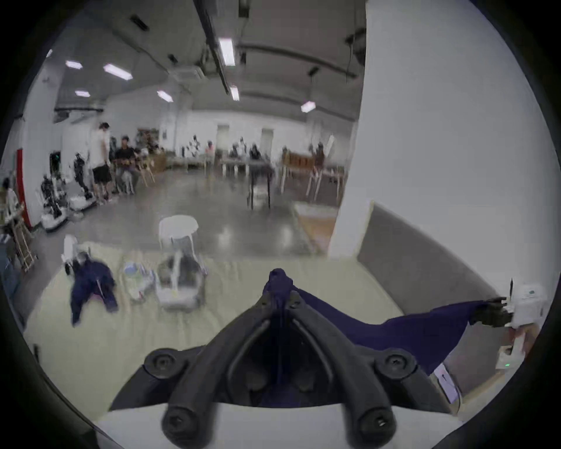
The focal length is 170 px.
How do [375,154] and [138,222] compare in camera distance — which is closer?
[375,154]

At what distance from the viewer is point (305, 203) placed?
154.80 inches

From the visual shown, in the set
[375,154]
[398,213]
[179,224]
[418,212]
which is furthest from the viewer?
[179,224]

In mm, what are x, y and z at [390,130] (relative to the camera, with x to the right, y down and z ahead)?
(702, -609, 799)

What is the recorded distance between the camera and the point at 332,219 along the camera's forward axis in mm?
3172

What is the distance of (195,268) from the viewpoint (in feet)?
2.177

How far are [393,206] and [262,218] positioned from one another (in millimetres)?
2177

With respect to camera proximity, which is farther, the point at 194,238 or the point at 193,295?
the point at 194,238

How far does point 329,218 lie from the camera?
3.190 m

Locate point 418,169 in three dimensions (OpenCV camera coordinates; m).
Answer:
(0.715, -0.290, 0.637)

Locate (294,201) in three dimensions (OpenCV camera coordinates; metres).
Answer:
(0.334, -0.569, 3.962)

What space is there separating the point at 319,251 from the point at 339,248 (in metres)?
0.699

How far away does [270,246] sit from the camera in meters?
2.022

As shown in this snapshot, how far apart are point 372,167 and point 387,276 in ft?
2.391

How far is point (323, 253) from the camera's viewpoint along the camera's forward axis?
201.5 cm

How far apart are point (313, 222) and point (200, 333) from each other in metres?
2.567

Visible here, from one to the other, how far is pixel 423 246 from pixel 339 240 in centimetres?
84.8

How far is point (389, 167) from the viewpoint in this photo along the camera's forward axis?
2.794 ft

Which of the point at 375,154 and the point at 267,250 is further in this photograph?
the point at 267,250

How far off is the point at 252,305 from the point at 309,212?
9.254 ft

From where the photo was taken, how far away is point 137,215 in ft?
6.915

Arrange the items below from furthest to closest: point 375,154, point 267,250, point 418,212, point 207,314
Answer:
point 267,250 > point 375,154 > point 418,212 > point 207,314

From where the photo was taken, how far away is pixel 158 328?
408 millimetres
